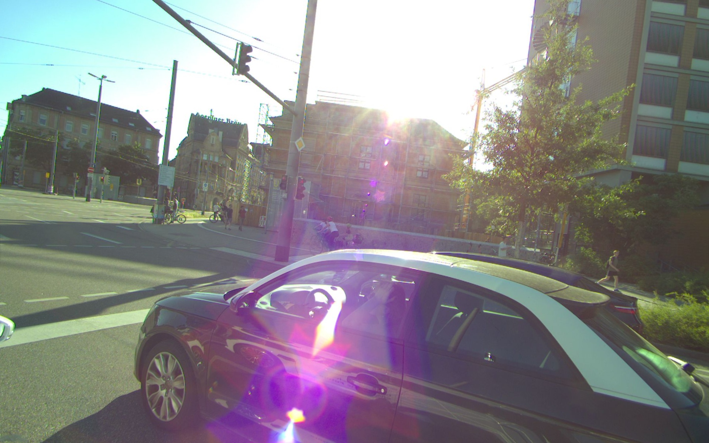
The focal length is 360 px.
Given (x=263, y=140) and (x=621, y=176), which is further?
(x=263, y=140)

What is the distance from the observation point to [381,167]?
123 feet

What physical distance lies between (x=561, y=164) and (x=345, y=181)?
97.4ft

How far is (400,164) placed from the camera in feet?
120

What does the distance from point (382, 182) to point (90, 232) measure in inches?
1017

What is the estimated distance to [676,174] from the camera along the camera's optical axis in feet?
85.2

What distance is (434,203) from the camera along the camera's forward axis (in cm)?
3816

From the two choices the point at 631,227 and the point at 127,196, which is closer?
the point at 631,227

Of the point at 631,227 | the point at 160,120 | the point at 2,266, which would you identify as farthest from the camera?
the point at 160,120

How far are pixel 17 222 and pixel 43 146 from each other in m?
63.7

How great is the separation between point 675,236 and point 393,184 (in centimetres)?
2200

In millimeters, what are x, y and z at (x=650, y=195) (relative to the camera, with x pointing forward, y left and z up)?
(23681, -19154, 2244)

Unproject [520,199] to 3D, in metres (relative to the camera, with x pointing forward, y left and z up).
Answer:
(9.10, -4.10, 0.78)

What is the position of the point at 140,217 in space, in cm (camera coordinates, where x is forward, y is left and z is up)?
(2959, 1750, 106)

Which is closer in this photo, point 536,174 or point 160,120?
point 536,174

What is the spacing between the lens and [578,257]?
25004 millimetres

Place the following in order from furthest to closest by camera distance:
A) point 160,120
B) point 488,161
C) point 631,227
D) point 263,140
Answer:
1. point 263,140
2. point 160,120
3. point 631,227
4. point 488,161

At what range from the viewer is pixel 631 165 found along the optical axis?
7795 mm

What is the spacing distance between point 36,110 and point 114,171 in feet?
57.0

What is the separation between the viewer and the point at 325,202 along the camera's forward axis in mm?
38220

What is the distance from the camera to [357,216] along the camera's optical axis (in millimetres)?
37722

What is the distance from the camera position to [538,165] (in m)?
8.66

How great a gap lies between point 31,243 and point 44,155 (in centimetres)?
7206
